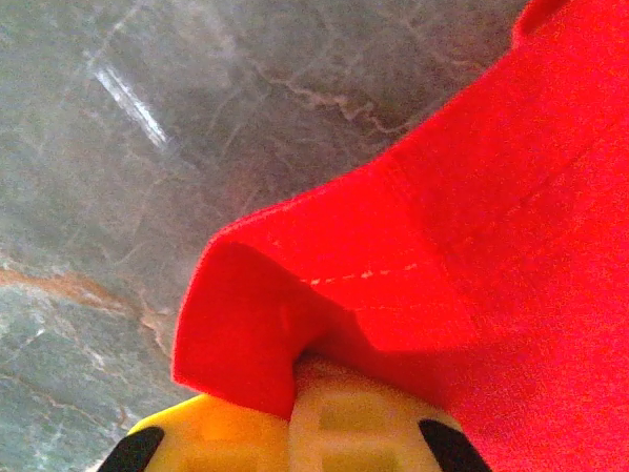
(1) Should the hand be moved left or right to match up with the red cloth near (457,271)?
Solution: right
(2) According to the camera on the gripper, do we move up or down to point at the red cloth near (457,271)?
Solution: up
